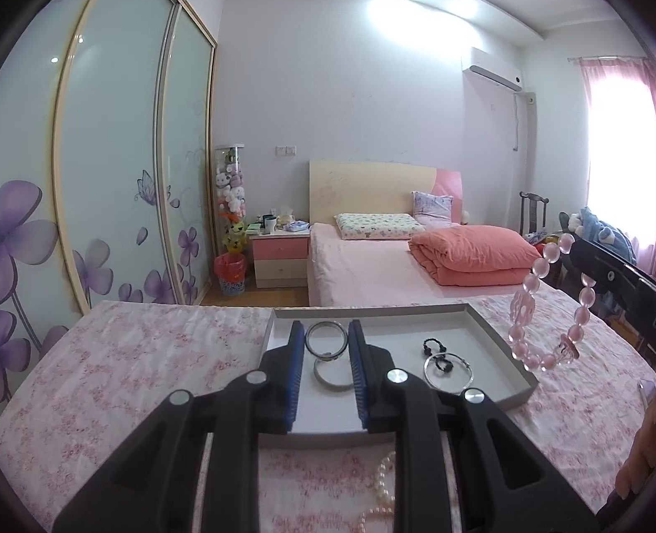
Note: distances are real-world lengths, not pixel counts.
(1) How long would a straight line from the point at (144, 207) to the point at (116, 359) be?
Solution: approximately 115 centimeters
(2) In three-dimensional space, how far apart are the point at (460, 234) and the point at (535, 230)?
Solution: approximately 164 centimeters
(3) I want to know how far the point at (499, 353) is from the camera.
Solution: approximately 29 centimeters
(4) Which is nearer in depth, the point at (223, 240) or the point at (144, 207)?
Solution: the point at (144, 207)
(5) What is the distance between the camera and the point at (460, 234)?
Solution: approximately 126 centimeters
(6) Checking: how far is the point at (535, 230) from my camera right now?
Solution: approximately 201 centimeters
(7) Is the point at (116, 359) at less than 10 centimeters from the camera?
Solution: no
